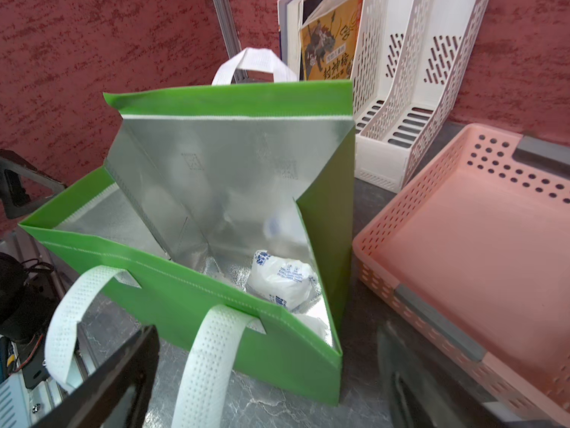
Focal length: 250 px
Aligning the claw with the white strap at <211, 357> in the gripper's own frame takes 3.2 cm left and 4.2 cm down.
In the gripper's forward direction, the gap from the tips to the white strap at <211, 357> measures 2.2 cm.
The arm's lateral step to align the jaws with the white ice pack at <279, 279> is 1.6 cm right.
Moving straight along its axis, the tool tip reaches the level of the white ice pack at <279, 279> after 20.1 cm.
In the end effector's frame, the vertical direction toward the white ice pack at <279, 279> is down.
